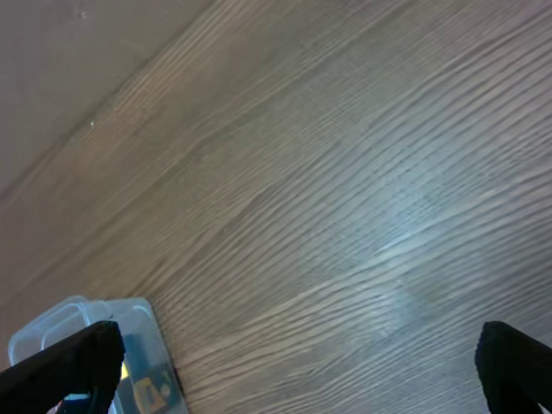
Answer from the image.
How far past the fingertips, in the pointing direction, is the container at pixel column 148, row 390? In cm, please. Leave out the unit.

21.0

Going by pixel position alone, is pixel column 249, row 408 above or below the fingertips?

below

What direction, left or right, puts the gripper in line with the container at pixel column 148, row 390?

left

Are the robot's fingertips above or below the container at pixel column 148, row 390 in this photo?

above

